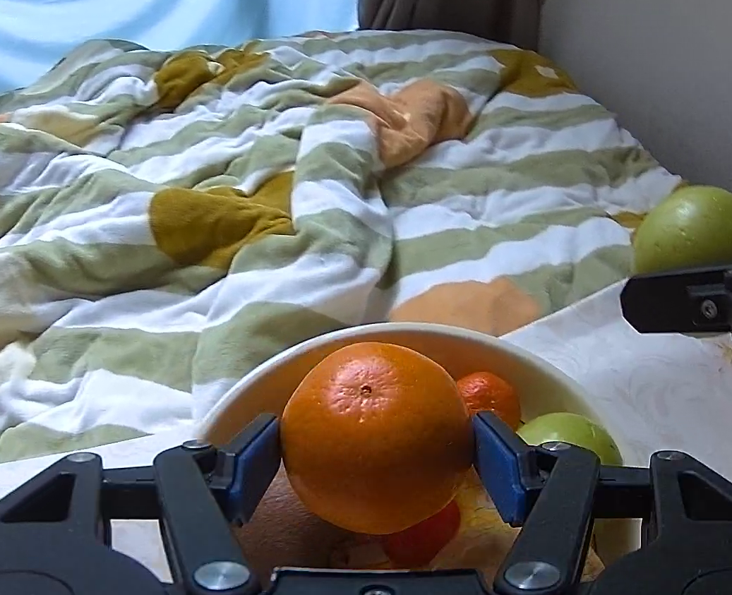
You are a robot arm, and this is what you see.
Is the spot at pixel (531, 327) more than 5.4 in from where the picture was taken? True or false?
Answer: True.
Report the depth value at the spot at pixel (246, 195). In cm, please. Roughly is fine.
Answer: 65 cm.
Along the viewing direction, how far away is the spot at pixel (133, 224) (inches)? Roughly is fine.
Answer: 21 in.
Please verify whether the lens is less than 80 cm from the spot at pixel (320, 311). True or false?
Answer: True.
